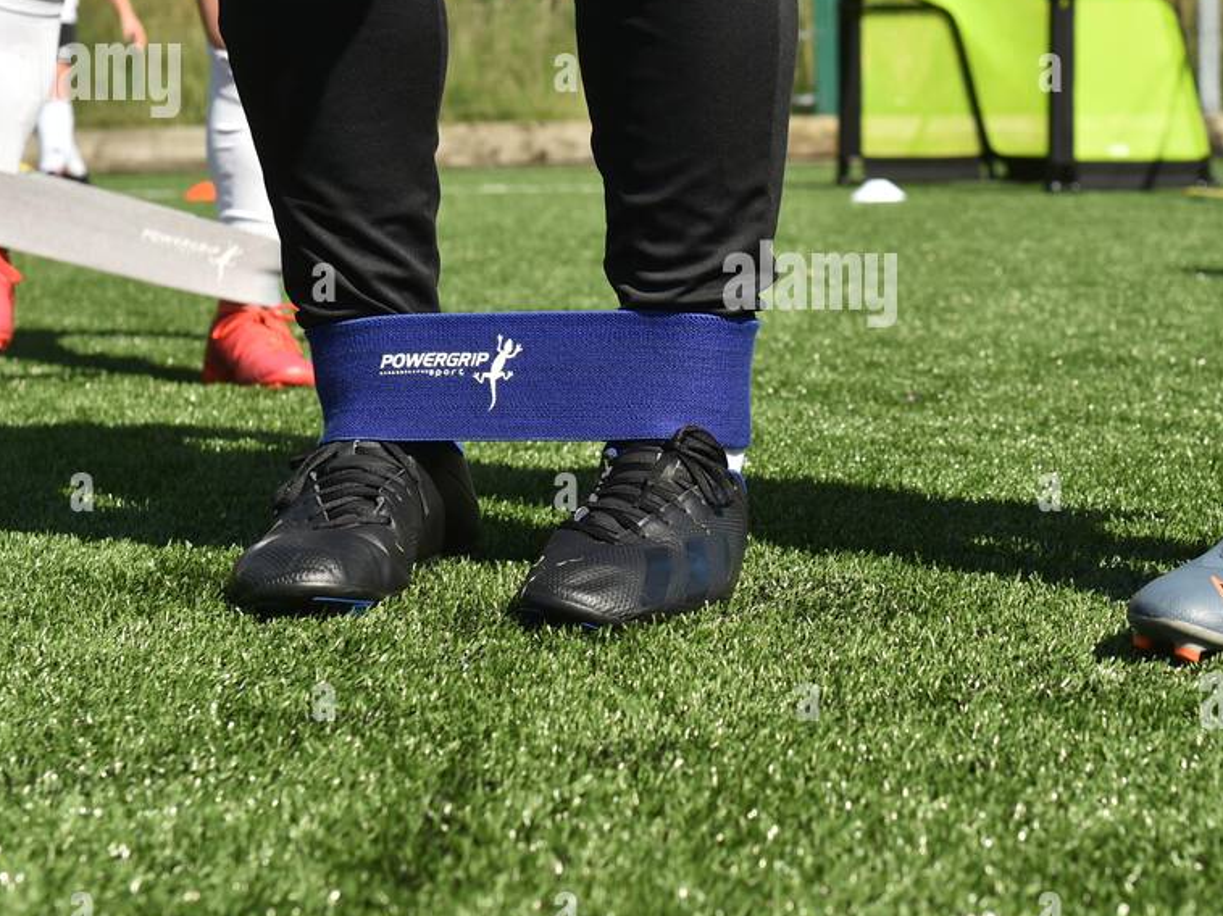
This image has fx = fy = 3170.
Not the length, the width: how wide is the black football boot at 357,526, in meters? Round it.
0.1m

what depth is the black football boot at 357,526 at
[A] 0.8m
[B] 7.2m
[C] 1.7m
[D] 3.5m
C

